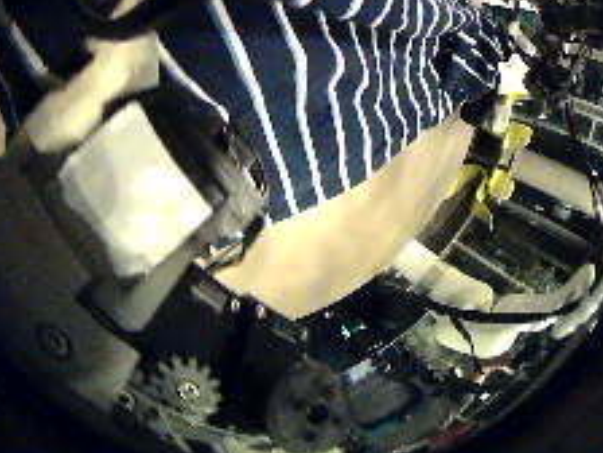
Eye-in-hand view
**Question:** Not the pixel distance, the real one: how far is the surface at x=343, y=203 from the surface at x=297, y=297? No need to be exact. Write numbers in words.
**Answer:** one hundred ninety millimetres

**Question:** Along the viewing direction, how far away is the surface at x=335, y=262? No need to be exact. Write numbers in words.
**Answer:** three hundred thirty-nine millimetres

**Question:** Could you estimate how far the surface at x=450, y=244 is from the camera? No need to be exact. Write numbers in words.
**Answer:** three thousand four hundred fifty-six millimetres

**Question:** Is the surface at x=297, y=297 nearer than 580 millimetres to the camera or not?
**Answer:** yes

